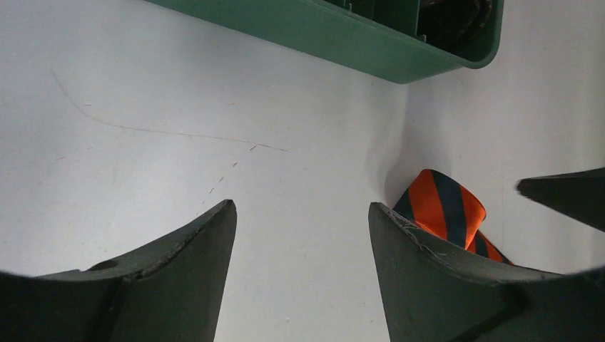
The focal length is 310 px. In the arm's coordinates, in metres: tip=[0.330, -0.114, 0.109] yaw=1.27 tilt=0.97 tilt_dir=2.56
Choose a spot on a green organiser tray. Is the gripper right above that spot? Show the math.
Green organiser tray: at (356, 32)
Where the gripper would land: (253, 198)
Error right in the image ≈ 0.054 m
Error up in the image ≈ 0.111 m
Image right, in the arm's axes = (cos(yaw), sin(yaw)) = (cos(1.27), sin(1.27)) = (0.296, 0.955)
Image up, in the arm's axes = (-sin(yaw), cos(yaw)) = (-0.955, 0.296)
Move = error right × image right + error up × image up = 0.054 × (0.296, 0.955) + 0.111 × (-0.955, 0.296) = (-0.090, 0.084) m
Goal = tip + move = (0.330, -0.114) + (-0.090, 0.084) = (0.240, -0.030) m
Distance to move = √((-0.090)² + 0.084²) = 0.123 m
Lined up (within 0.02 m)? 0.123 ≥ 0.02, so no
